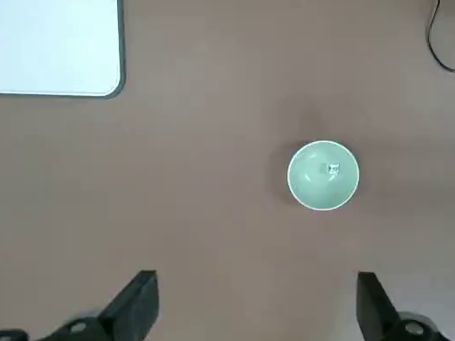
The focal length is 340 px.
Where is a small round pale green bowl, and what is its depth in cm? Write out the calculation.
Pixel: (323, 169)
Opposite edges: (287, 175), (359, 175)
Size in pixels = 359 - 287 = 72 px
Physical size ~ 12.4 cm
Distance = focal length * physical size / size in pixels = 340 * 12.4 / 72 = 58.6 cm
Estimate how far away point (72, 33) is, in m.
0.587
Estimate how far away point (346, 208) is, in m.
0.636
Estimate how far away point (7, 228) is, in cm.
65.4
